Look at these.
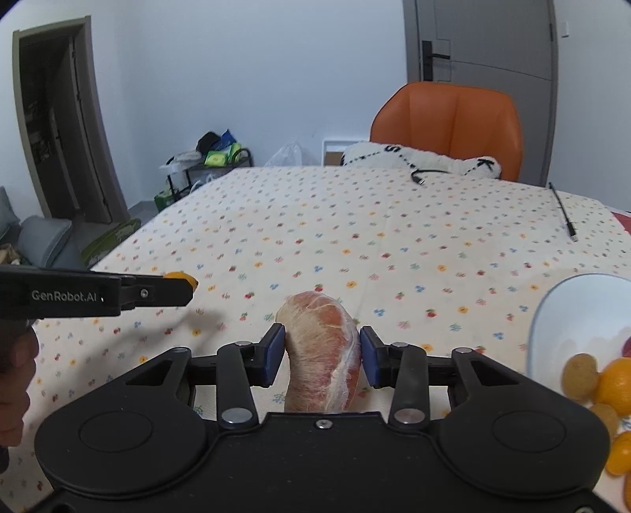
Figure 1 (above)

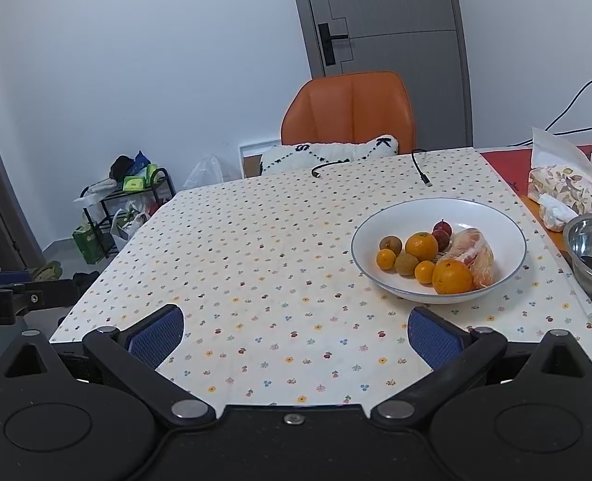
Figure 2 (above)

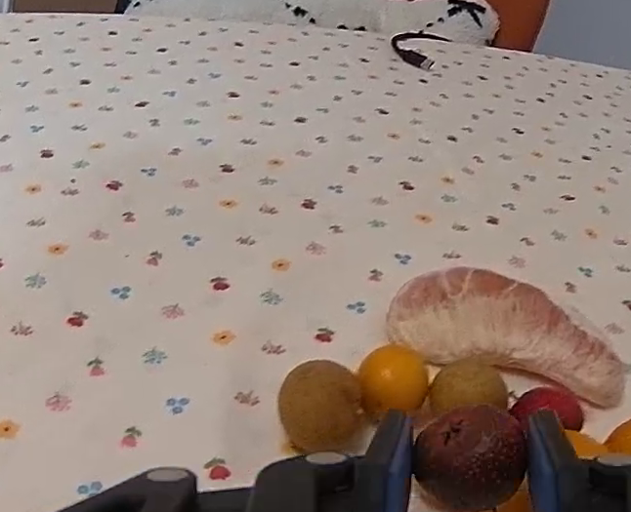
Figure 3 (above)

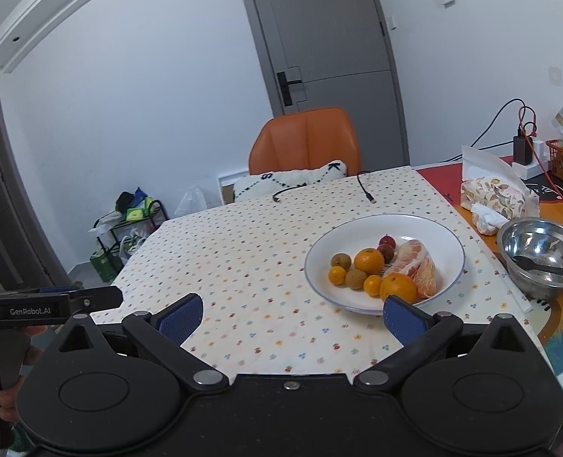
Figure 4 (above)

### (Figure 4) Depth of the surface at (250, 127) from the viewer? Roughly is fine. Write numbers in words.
One hundred eighty centimetres.

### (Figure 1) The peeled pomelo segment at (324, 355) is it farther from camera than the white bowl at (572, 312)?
No.

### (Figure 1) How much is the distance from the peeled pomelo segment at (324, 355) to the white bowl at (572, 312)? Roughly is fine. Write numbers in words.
Seventeen centimetres.

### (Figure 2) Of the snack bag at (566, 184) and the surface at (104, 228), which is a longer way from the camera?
The surface at (104, 228).

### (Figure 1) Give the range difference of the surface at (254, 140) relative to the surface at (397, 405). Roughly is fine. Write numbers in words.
One hundred seventy centimetres.

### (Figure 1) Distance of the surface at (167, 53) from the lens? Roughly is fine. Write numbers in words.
One hundred forty-nine centimetres.

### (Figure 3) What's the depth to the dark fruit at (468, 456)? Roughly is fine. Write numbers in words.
Fourteen centimetres.

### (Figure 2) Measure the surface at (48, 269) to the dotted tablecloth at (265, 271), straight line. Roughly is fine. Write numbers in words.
Two hundred sixty-one centimetres.

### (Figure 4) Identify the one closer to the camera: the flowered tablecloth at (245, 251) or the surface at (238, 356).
The surface at (238, 356).

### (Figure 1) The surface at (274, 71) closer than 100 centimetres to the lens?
No.

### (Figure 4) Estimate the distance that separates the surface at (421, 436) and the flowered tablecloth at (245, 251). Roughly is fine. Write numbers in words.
Forty-eight centimetres.

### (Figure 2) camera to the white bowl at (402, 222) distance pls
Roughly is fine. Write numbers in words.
Forty-five centimetres.

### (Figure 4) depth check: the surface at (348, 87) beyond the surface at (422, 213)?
Yes.

